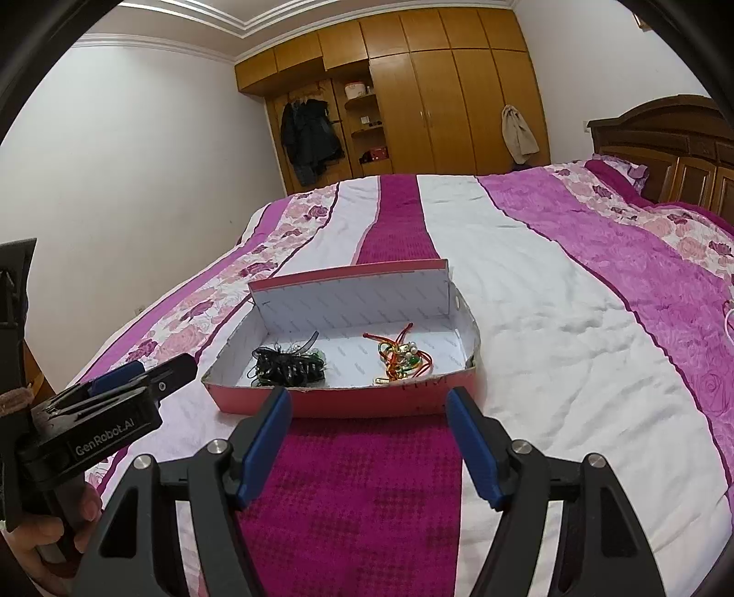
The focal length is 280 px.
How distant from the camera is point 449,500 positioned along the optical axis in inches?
6.29

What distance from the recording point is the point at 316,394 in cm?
22.5

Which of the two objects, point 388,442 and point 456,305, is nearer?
point 388,442

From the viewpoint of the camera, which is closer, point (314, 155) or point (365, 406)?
point (365, 406)

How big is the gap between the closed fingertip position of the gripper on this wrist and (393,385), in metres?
0.09

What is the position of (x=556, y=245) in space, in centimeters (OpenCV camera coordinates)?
(38.9, -15.0, 47.1)

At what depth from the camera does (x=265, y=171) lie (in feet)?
8.78

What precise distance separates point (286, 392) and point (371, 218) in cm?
97.3

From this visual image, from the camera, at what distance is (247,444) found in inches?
2.87

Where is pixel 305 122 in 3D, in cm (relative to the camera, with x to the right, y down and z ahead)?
(-68.1, -216.2, 250.9)

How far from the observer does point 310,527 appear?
0.521 feet

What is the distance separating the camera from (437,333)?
0.33 metres

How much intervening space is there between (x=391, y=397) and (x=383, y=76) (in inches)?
109.47

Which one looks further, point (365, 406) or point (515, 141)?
point (515, 141)

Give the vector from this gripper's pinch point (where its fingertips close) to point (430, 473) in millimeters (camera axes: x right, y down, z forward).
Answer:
(45, 77, 53)

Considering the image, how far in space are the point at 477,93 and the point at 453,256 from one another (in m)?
2.41

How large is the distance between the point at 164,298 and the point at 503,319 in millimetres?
878

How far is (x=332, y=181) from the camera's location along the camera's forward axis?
2.94 meters

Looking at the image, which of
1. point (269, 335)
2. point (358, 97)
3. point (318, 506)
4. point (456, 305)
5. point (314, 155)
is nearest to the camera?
point (318, 506)

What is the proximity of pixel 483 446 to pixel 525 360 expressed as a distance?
220 millimetres

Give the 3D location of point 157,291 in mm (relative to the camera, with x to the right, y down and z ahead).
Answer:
(-1379, -181, 1476)

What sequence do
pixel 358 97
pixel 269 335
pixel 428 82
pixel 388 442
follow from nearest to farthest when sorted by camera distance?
1. pixel 388 442
2. pixel 269 335
3. pixel 428 82
4. pixel 358 97

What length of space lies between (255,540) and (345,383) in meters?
0.18

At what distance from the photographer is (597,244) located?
0.46m

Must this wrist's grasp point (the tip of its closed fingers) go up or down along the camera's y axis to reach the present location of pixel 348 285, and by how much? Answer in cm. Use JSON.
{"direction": "up", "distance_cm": 7.8}

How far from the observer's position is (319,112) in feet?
8.10

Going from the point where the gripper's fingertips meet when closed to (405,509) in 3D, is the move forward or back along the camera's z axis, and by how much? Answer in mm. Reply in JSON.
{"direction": "forward", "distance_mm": 32}
